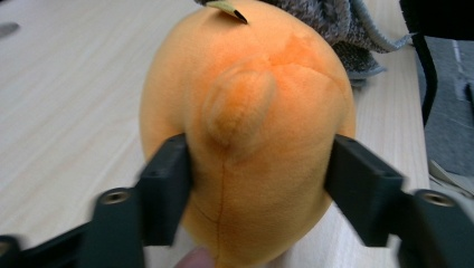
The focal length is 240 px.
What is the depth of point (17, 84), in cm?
25.7
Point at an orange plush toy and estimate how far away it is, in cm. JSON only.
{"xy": [247, 86], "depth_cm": 7.1}
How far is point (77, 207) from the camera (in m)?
0.168
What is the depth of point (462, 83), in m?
1.167
